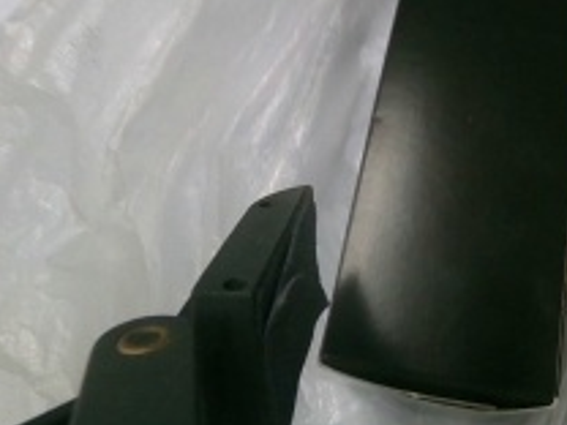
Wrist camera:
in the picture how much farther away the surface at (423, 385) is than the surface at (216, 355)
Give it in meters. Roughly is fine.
0.04
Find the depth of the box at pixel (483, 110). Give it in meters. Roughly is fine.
0.13
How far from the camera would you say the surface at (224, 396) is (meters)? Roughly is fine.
0.08
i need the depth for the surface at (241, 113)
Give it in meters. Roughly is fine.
0.20
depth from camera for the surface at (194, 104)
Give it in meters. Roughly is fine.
0.21
